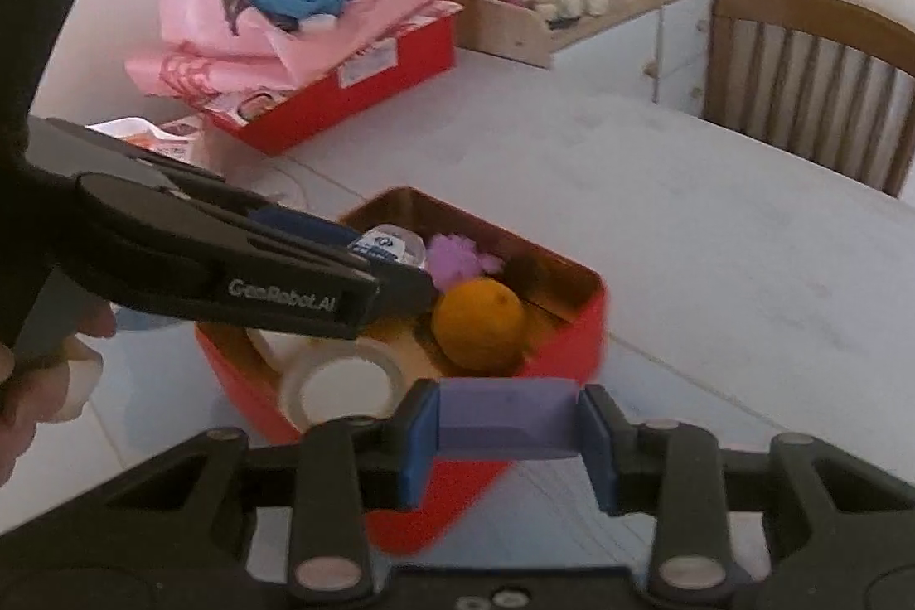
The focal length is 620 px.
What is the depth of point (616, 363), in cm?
37.8
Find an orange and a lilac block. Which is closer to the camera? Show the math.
Orange: at (476, 317), depth ≈ 33.9 cm
Lilac block: at (486, 418), depth ≈ 12.4 cm
Compare the depths: 12.4 < 33.9
Answer: lilac block
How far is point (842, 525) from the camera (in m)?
0.06
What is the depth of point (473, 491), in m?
0.30
